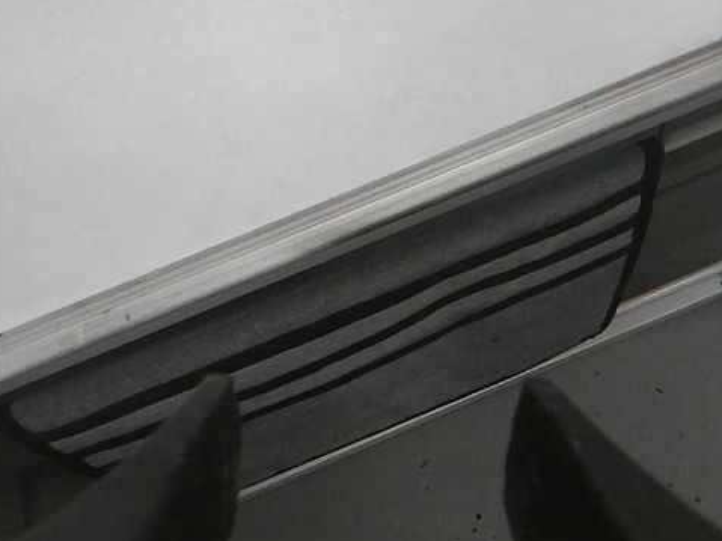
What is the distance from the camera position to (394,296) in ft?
1.447

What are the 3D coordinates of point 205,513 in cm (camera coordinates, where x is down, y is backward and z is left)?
(3.0, -9.6, 1.9)

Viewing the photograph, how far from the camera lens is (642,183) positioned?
436mm

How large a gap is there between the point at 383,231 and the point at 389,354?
7.64 inches

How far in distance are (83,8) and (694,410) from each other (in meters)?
1.009

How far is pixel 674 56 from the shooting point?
30.5 centimetres

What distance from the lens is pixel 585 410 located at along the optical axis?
1.072 metres

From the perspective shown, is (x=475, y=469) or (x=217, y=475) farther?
(x=475, y=469)

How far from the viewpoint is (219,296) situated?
312 mm

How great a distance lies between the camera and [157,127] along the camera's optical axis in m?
0.274

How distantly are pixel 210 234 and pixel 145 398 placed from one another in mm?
179

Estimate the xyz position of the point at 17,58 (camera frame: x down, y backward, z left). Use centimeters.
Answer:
(-7.3, -25.4, 11.7)

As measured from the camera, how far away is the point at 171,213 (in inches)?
11.46

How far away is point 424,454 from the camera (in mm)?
1086

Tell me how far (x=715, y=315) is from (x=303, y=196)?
96.9 centimetres

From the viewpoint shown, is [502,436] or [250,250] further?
[502,436]

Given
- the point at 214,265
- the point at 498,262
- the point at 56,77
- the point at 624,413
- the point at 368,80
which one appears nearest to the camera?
the point at 56,77

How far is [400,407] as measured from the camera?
0.617 metres

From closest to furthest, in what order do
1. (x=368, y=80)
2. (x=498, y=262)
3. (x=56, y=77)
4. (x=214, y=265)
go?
(x=56, y=77), (x=368, y=80), (x=214, y=265), (x=498, y=262)

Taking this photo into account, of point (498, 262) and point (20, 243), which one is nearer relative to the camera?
point (20, 243)

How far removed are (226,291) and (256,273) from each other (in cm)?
1.5

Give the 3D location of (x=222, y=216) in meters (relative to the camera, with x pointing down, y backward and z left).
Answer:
(-0.022, -0.296, 0.055)

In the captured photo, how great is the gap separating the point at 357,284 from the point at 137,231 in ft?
0.520
